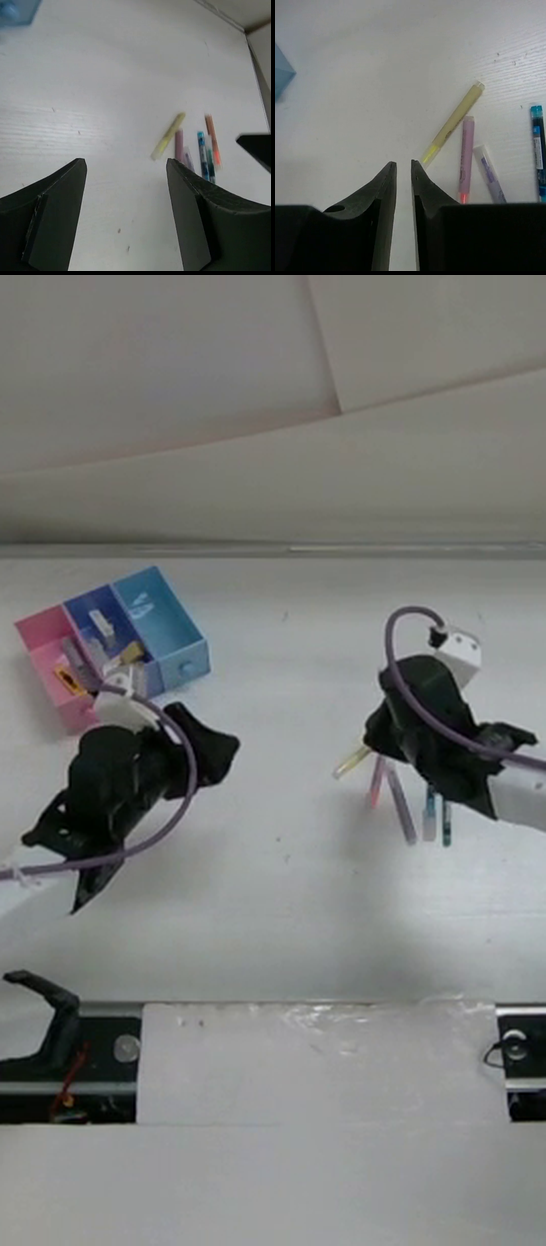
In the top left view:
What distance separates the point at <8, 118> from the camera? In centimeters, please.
23.3
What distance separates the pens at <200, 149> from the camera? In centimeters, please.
42.5
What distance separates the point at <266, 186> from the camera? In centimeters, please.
57.3
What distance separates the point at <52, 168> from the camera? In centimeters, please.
24.9
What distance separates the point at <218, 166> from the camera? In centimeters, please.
44.9
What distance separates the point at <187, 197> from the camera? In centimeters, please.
9.2
